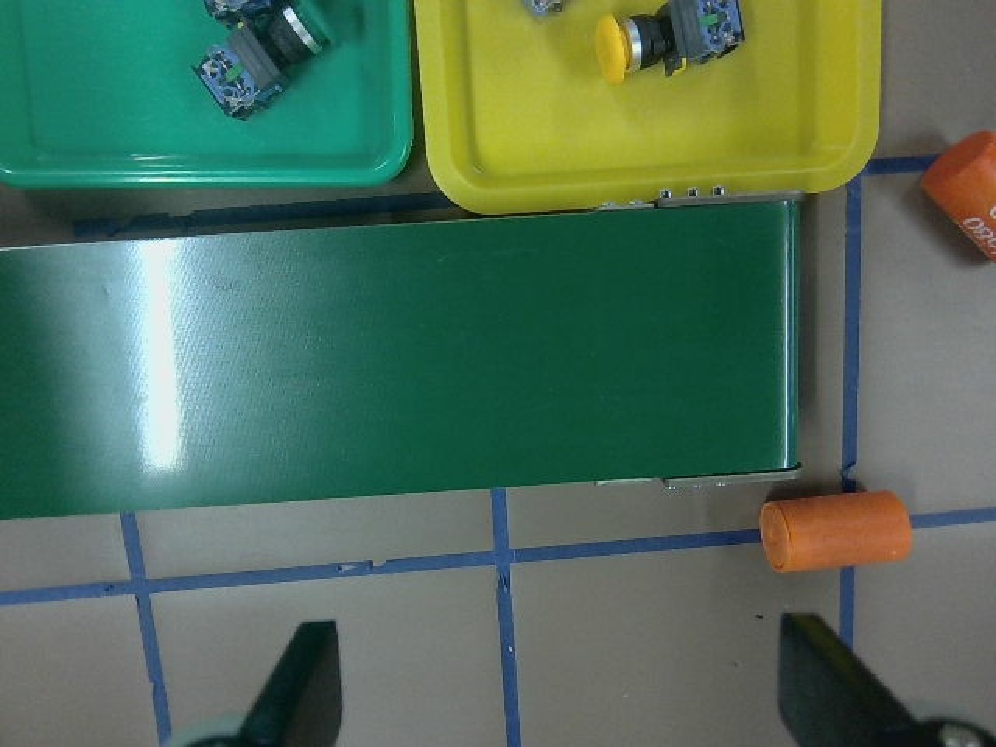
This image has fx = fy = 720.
The physical width of the orange cylinder at (859,528) comes out to 1.8 inches.
